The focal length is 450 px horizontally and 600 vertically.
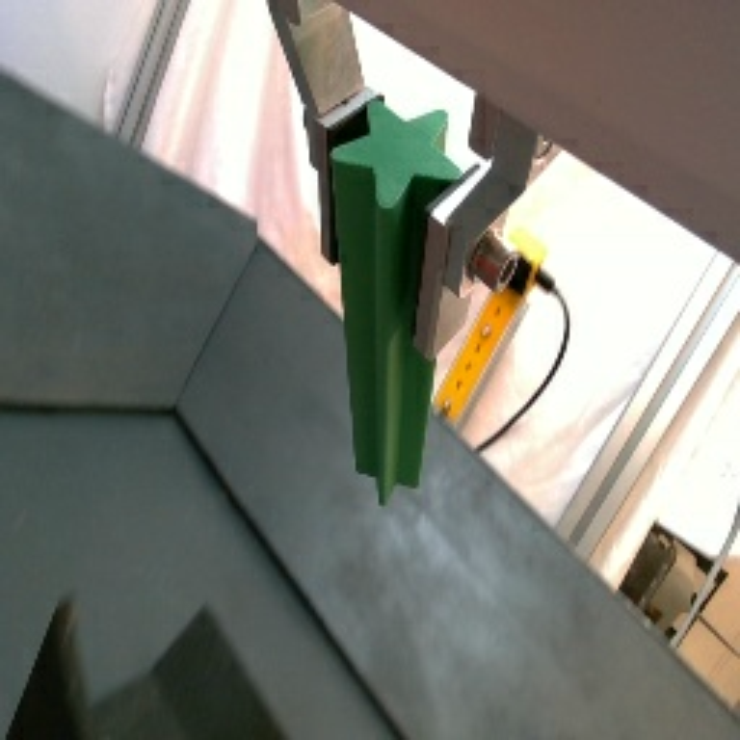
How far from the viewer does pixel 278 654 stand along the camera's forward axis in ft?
1.13

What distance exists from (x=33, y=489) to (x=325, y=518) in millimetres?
231

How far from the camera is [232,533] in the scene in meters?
0.41

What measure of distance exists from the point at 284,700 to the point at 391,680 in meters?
0.09

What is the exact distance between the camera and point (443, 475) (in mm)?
457

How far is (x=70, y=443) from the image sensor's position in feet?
1.21

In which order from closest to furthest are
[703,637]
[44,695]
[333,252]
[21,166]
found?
[333,252] → [44,695] → [21,166] → [703,637]

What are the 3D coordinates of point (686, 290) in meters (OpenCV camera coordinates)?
(0.349, -0.067, 0.480)

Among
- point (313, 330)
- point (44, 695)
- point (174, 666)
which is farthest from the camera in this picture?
point (313, 330)

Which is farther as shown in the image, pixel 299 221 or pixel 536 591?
pixel 299 221

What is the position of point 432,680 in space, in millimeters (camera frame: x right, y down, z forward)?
(58, 187, 365)

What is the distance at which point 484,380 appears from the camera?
0.57 metres

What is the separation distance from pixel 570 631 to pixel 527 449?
181 mm

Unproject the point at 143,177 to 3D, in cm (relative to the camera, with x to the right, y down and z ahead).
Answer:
(-22.8, -15.4, 47.0)

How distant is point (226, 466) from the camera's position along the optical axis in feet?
1.49

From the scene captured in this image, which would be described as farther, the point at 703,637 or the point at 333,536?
the point at 703,637

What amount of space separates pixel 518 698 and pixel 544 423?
0.25 meters

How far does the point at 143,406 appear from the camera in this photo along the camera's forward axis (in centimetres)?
45.1

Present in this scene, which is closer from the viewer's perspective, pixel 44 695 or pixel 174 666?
pixel 44 695

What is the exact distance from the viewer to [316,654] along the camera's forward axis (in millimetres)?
367

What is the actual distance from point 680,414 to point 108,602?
1.716 ft

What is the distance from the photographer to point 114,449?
39.5cm

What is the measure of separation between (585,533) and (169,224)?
1.676 feet
